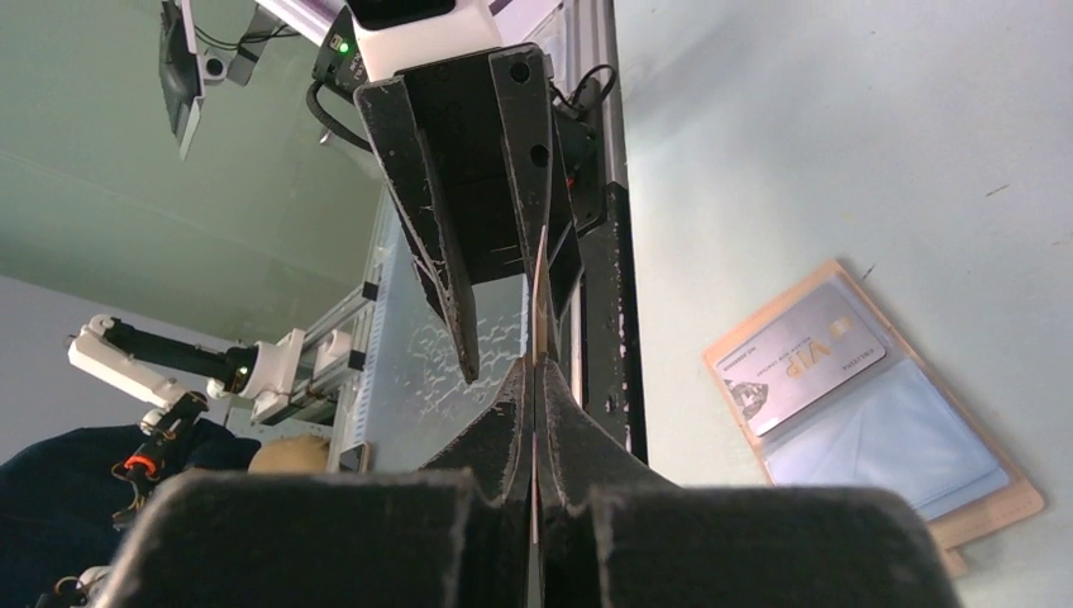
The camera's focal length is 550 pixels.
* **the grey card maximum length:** 8.6 centimeters
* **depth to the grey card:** 31.5 centimeters
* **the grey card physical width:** 5.5 centimeters
